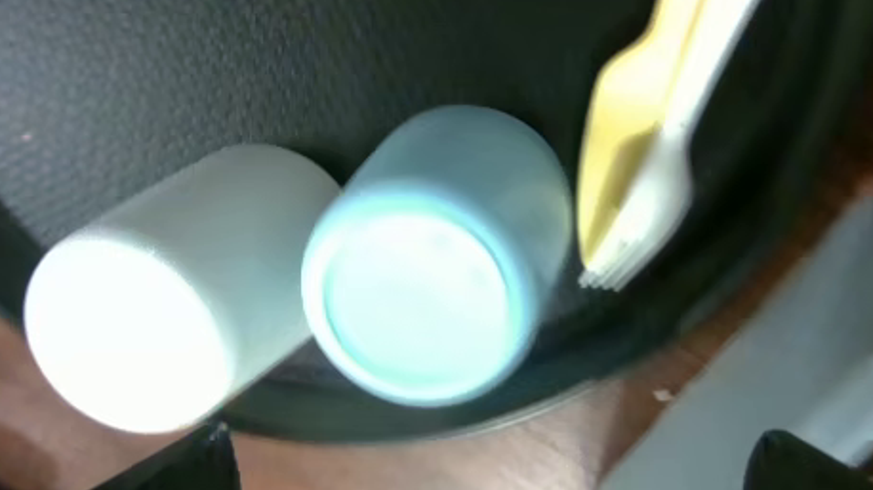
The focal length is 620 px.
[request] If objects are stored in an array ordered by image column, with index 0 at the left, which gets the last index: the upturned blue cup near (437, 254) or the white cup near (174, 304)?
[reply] The upturned blue cup.
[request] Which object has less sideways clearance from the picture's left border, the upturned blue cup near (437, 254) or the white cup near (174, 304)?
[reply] The white cup.
